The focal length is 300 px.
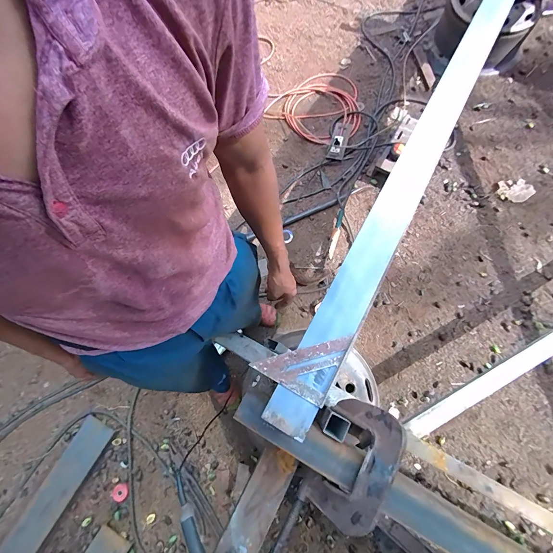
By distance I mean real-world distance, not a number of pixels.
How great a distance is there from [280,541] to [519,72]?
261.5 cm

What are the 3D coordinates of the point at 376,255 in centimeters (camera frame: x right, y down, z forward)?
(25.0, -5.2, 76.1)

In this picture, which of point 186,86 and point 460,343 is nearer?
point 186,86

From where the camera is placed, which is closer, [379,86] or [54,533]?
[54,533]

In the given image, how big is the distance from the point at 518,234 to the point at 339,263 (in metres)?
0.90

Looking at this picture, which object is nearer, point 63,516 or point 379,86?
point 63,516

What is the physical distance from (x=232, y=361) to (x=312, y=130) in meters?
1.33

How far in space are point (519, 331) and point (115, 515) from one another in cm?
185.0

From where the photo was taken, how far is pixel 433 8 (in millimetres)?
2011

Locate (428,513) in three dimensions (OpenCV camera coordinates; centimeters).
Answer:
(33.1, 51.4, 66.2)

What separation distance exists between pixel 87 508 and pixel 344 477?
45.00 inches

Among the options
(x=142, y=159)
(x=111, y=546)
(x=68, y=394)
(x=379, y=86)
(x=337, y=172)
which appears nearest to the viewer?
(x=142, y=159)

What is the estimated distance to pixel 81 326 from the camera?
35.0cm

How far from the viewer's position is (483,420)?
1.25m

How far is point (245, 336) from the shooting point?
0.90 meters

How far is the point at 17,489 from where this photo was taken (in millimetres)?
1224

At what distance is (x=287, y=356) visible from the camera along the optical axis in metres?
0.68

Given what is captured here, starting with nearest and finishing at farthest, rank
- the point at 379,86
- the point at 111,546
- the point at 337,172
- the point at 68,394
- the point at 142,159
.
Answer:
the point at 142,159
the point at 111,546
the point at 68,394
the point at 337,172
the point at 379,86

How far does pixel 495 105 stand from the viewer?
1.78m

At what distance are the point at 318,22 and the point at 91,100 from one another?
2513 mm

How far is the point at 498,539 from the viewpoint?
0.65 metres

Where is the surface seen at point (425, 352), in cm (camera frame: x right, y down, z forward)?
(65.6, 33.6, 134.3)

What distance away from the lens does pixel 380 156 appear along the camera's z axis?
1624 mm
